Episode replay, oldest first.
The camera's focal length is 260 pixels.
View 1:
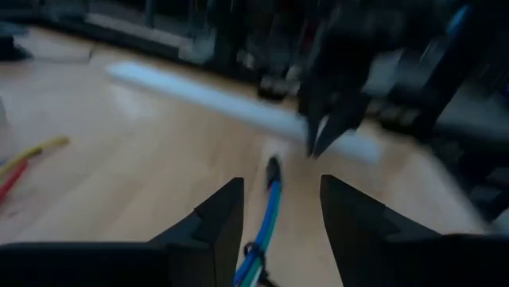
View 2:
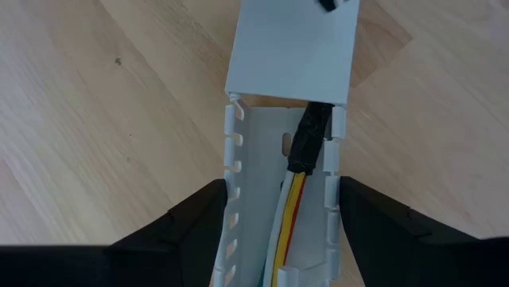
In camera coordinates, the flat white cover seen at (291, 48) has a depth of 10.2 centimetres.
